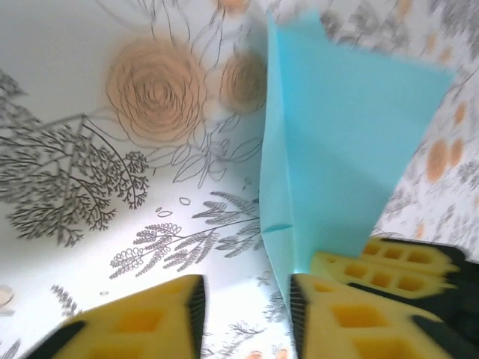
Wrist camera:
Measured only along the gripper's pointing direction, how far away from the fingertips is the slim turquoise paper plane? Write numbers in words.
Five centimetres
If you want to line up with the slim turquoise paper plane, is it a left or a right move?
Right
